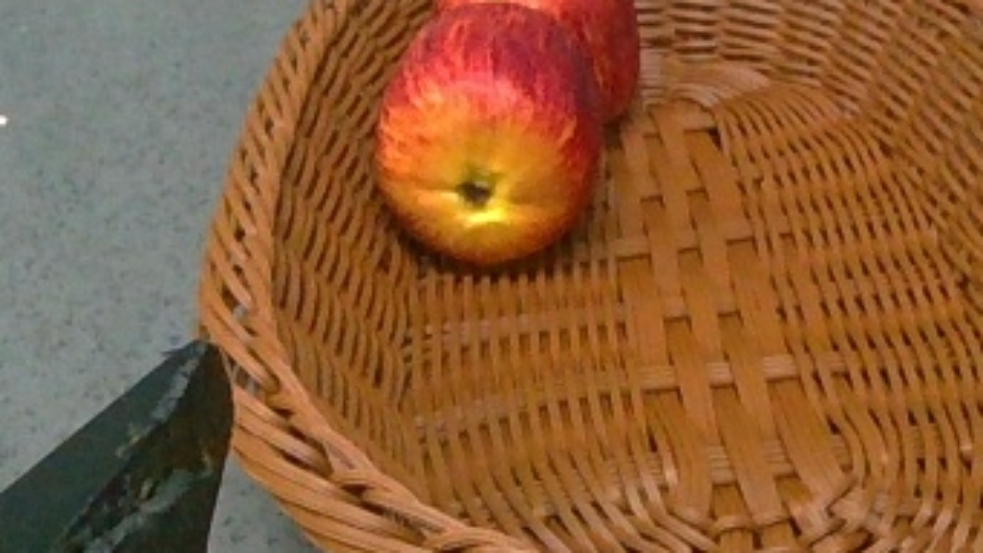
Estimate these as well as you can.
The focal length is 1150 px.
> If the frame stays fixed, which way must the picture move to put the rough woven wicker basket seen at (817, 444) in the centre, left or right?
A. right
B. left
B
> Of the two sideways gaps around the rough woven wicker basket seen at (817, 444), is the gap to the left border the smaller one?
A. yes
B. no
B
